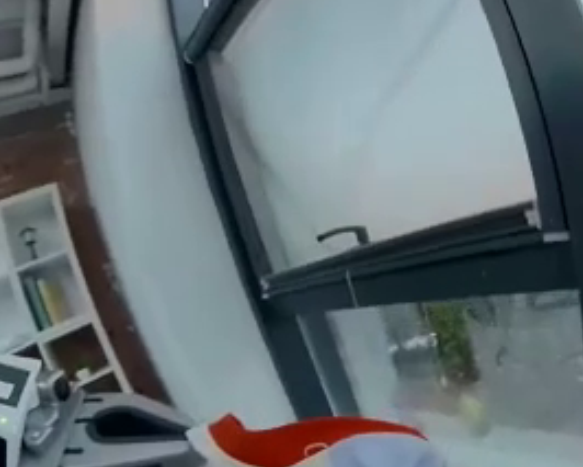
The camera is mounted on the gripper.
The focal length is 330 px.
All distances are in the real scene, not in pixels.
The direct distance between the spot at (272, 174) and the spot at (481, 314) works out to 626 millimeters.
In the real scene, the spot at (104, 240) and the spot at (147, 288) are separated by 1124 millimeters, point to point.
The actual distance between the spot at (128, 415) and the spot at (518, 93) is close to 539 millimeters.
